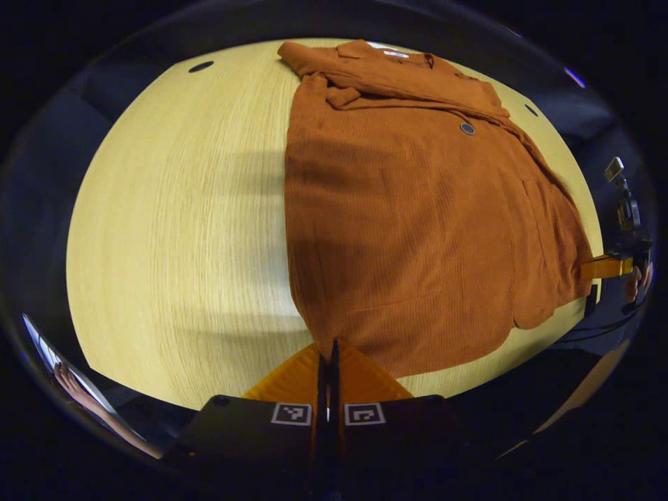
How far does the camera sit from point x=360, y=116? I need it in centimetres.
20.1cm
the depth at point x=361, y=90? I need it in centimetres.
19.9cm
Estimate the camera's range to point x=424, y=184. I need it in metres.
0.192m
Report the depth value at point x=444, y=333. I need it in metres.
0.174m
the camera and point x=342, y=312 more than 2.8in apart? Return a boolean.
true
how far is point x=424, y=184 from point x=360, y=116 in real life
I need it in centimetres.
11.1cm
